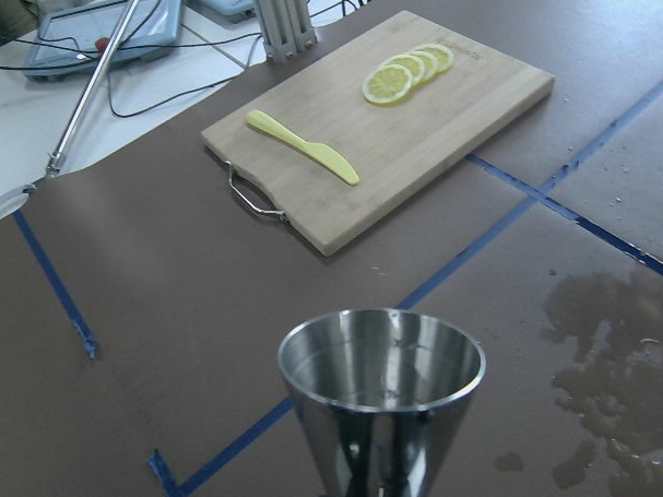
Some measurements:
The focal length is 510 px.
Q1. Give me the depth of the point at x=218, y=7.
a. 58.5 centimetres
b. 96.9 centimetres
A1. b.

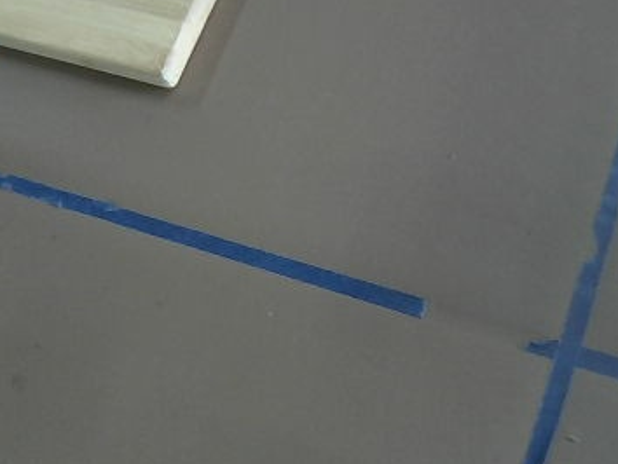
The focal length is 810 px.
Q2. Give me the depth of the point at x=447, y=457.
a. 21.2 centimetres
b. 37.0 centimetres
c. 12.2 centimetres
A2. b.

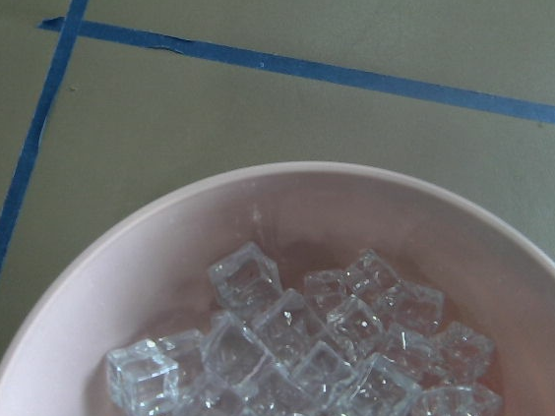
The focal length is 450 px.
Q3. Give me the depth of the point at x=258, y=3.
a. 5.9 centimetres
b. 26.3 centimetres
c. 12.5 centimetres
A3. b.

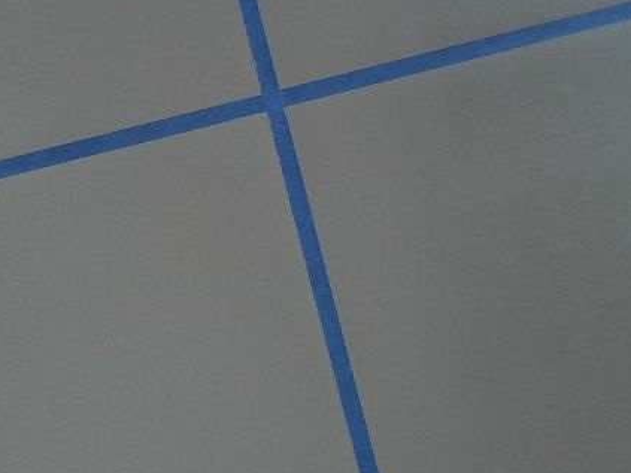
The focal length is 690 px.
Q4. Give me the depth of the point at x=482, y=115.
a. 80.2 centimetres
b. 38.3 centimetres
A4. b.

